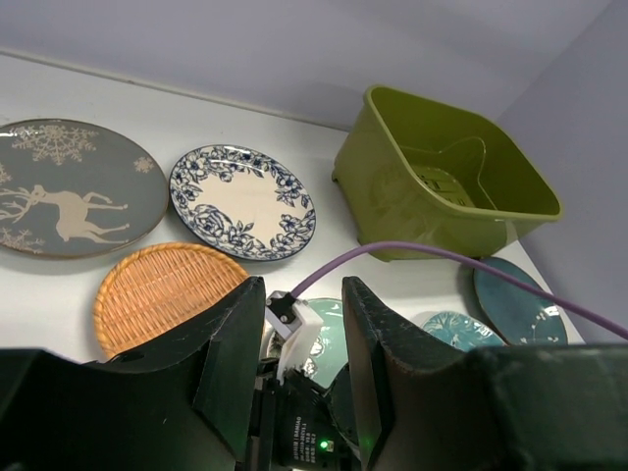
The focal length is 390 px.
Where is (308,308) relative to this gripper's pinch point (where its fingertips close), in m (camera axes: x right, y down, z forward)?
(-0.001, 0.040, 0.170)

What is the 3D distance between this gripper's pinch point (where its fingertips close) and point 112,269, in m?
0.33

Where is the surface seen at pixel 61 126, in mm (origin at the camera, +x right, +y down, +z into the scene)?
(-324, -146, 481)

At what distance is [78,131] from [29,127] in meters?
0.05

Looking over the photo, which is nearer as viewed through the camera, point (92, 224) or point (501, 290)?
point (92, 224)

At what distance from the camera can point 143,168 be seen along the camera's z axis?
0.50m

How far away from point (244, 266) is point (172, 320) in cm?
12.3

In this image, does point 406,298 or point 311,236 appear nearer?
point 311,236

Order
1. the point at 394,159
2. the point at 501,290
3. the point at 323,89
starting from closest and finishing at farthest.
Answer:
the point at 394,159 < the point at 501,290 < the point at 323,89

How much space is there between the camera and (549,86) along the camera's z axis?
85.7 cm

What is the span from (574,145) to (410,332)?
921 mm

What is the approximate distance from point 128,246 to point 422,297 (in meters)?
0.44

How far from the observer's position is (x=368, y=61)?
28.86 inches

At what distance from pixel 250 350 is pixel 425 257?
58.8cm

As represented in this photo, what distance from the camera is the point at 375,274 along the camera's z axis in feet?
1.99

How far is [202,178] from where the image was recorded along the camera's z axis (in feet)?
1.80

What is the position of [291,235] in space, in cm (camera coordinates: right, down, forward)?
(-3.6, -0.7, 55.9)

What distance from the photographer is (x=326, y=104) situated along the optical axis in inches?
31.11

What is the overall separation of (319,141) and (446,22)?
32.3cm

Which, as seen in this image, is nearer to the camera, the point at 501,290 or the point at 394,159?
the point at 394,159

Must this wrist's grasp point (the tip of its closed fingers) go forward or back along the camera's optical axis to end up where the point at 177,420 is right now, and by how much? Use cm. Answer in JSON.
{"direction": "back", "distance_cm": 8.9}

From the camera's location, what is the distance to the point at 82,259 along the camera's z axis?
41.3 cm

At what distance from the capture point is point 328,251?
589 mm

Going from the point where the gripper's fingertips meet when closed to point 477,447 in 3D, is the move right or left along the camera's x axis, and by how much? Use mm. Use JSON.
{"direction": "right", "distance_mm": 20}

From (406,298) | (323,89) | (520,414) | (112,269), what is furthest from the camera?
(323,89)

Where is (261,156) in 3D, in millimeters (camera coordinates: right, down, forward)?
(-88, -135, 614)

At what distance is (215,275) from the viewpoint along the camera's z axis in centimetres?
46.0
